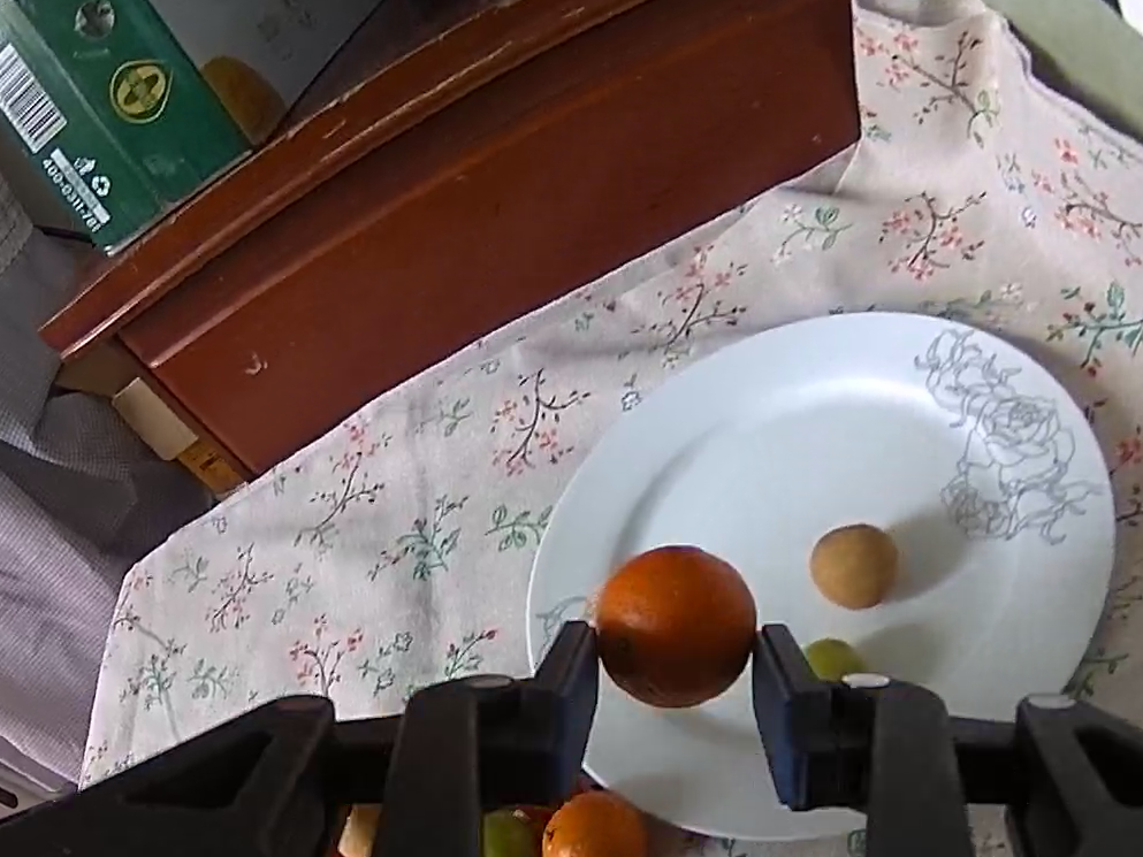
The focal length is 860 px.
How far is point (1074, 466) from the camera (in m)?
0.252
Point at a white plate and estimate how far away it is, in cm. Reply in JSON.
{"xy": [921, 429], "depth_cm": 30.1}
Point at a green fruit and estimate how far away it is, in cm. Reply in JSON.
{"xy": [505, 834], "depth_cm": 24.6}
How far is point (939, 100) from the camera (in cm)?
33.2
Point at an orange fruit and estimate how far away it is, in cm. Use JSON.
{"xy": [678, 621], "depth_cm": 13.8}
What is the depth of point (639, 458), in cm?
34.4
